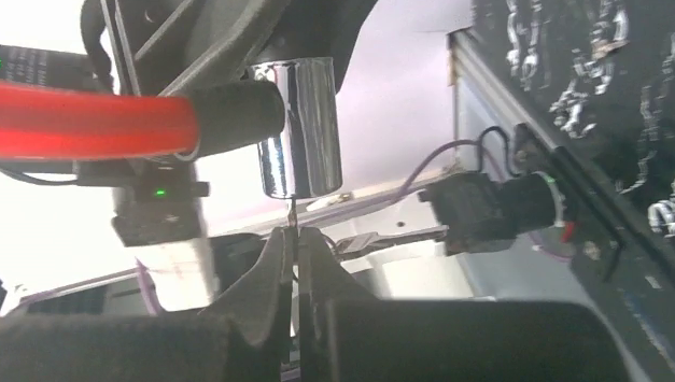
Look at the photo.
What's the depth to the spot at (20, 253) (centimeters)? 86.6 centimeters.
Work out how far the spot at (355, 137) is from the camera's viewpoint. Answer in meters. 0.829 meters.
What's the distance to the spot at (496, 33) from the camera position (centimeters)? 58.3 centimeters.
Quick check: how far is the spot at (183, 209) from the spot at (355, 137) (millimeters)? 562 millimeters.
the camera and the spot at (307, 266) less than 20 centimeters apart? Yes.
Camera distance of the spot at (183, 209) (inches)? 11.5 inches.
